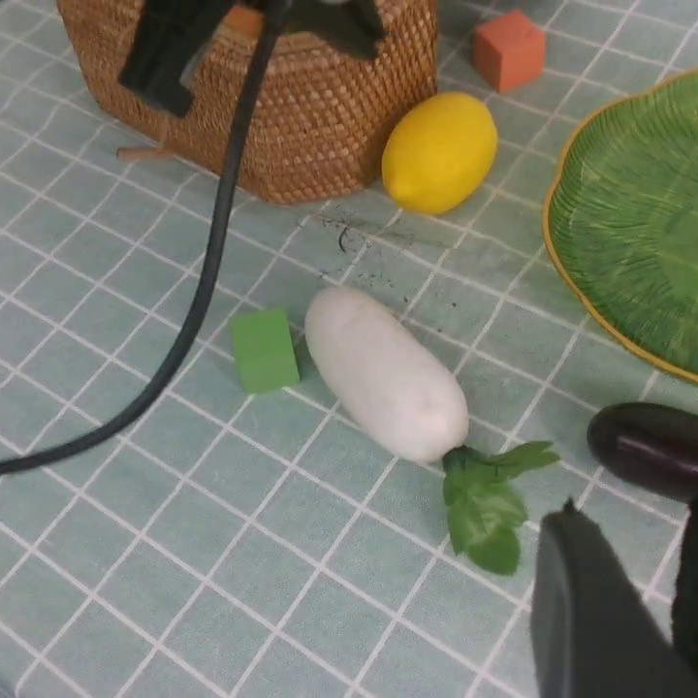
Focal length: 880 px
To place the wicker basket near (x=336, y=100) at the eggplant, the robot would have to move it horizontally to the right in the image.
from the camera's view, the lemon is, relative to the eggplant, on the left.
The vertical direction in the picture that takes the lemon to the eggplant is down.
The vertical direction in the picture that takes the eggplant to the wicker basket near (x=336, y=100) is up.
